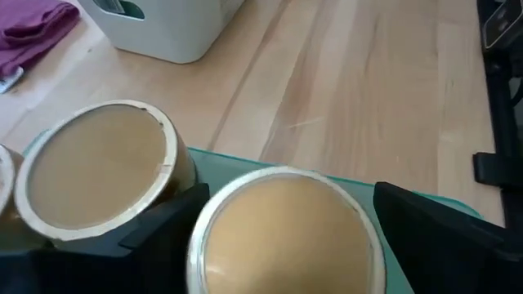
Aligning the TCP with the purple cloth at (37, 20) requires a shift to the left.
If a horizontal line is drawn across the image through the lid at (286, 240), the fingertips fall above it.
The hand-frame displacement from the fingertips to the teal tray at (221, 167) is 1.8 inches left, 1.4 inches down and 4.3 inches forward.
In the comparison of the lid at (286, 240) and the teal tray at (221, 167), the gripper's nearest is the lid.
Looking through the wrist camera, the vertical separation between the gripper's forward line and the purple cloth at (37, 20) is 3.6 inches up.
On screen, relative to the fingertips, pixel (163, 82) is higher.
